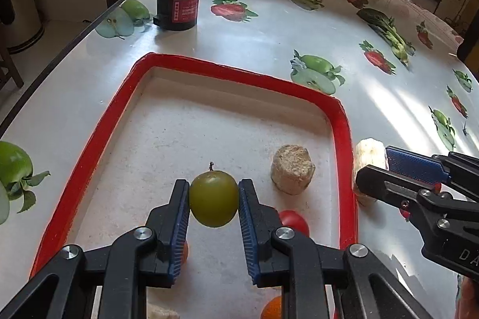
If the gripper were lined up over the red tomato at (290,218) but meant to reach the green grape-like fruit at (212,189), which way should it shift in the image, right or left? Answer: left
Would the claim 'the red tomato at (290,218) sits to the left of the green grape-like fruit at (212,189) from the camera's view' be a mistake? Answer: yes
